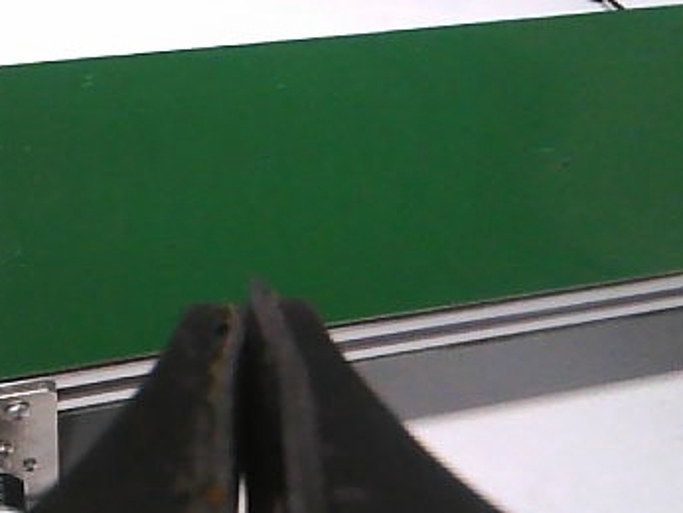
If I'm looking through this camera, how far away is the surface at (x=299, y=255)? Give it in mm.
344 millimeters
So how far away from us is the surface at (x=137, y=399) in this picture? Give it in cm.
9.5 centimeters
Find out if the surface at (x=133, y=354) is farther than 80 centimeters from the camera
No
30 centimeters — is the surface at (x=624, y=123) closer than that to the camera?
No
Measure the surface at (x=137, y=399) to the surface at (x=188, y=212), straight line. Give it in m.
0.259 meters
